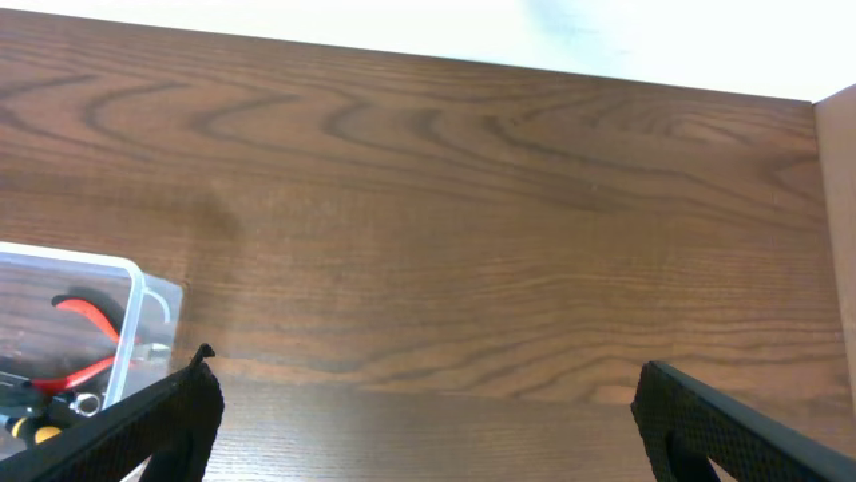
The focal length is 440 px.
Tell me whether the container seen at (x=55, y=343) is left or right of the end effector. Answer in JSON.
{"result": "left"}
